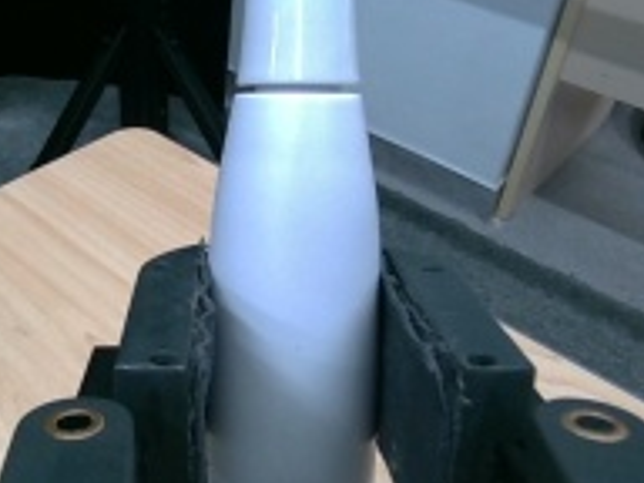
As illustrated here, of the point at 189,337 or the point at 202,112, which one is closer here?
the point at 189,337

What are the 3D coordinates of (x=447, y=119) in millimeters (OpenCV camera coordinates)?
(243, -242, 1499)

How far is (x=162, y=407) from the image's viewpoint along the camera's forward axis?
7.2 centimetres

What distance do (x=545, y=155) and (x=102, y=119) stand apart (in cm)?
104.1

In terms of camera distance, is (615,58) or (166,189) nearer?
(166,189)

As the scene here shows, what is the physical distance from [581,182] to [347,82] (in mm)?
1697

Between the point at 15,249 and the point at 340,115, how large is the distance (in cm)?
42.0

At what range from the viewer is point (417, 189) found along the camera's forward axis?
5.272 feet

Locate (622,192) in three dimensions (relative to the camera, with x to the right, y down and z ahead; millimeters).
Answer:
(641, -104, 1677)

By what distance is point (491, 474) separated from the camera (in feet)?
0.25

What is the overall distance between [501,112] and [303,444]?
4.605ft

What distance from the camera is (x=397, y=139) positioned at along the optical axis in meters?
1.59

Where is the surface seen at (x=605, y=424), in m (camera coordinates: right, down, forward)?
(0.027, 0.018, 0.073)

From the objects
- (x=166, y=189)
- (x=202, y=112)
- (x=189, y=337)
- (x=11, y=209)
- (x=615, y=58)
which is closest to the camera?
(x=189, y=337)

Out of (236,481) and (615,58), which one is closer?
(236,481)

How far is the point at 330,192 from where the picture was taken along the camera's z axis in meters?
0.09

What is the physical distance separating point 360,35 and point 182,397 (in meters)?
1.51

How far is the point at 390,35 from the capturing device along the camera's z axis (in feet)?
4.84

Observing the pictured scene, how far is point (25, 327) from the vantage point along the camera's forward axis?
410mm

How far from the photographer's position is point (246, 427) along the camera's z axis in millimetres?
92

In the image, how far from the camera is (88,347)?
0.40m

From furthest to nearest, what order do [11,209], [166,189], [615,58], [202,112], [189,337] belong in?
1. [202,112]
2. [615,58]
3. [166,189]
4. [11,209]
5. [189,337]

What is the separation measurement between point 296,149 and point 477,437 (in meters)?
0.04
